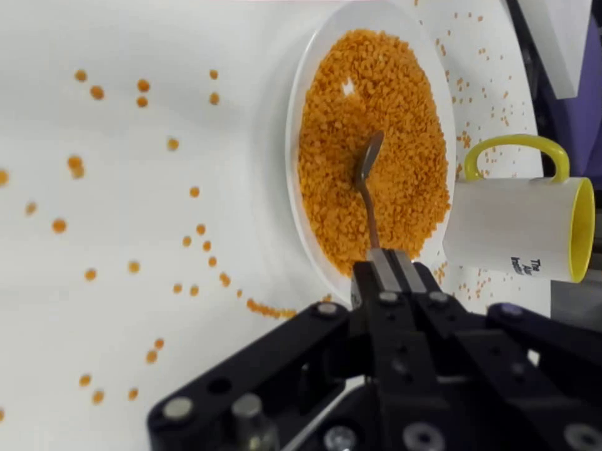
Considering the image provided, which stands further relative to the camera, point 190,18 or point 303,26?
point 303,26

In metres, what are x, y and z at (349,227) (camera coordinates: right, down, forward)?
(0.029, 0.001, 0.251)

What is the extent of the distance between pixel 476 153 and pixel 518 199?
0.05 metres

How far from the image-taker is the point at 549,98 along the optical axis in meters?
1.23

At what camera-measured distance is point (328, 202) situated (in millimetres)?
235

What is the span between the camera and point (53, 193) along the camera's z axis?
5.59 inches

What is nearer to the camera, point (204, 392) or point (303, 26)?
point (204, 392)

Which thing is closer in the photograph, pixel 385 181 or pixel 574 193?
pixel 385 181

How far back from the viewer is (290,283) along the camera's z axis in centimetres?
22.8

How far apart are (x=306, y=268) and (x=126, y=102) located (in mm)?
125

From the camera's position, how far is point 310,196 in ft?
0.73

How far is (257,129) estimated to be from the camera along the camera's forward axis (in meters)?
0.20

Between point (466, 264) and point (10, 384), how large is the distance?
0.33m

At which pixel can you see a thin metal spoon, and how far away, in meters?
(370, 156), 0.251 meters

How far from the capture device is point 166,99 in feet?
0.55

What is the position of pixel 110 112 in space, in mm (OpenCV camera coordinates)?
(-68, -40, 153)

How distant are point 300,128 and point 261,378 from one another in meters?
0.15

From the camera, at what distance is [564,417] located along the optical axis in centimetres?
7.5
